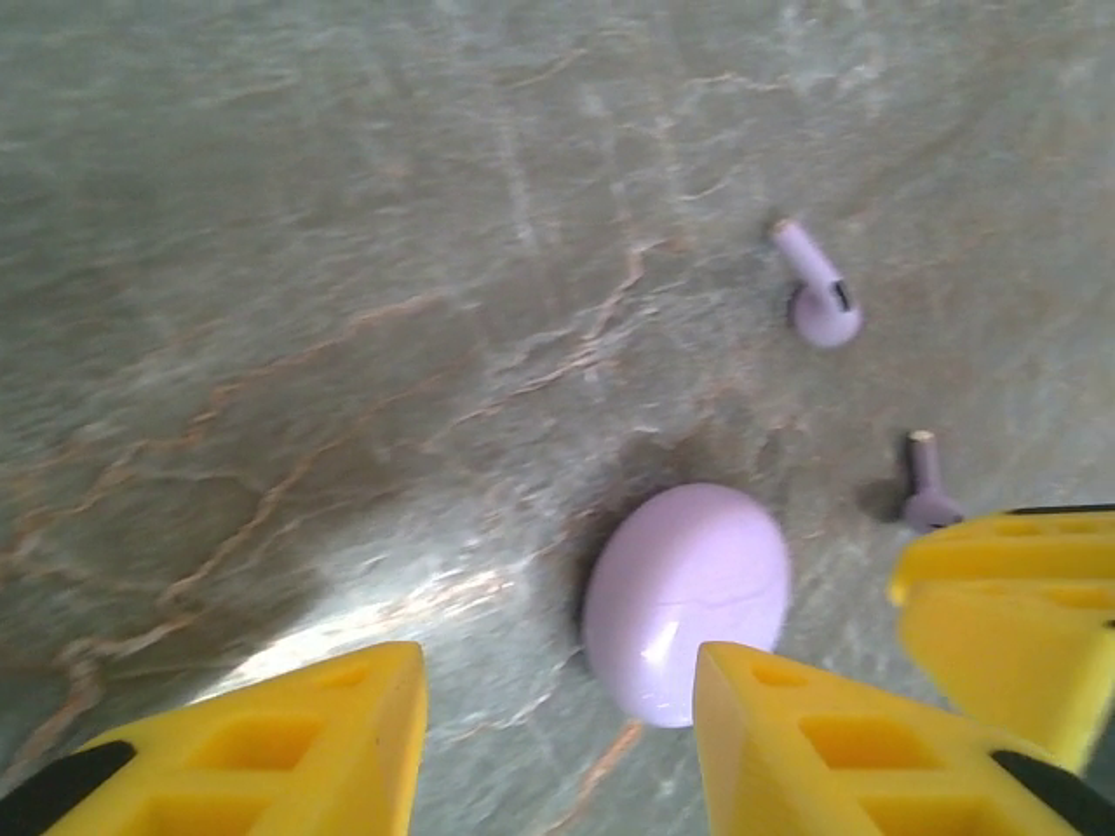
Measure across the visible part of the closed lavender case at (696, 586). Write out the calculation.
True size ≈ 4.7 cm
Edge pixels: (596, 678), (771, 518)
Apparent size = √((771 − 596)² + (678 − 518)²) = 237 px
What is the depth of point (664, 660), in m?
0.124
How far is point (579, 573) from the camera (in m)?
0.135
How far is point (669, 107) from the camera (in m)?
0.127
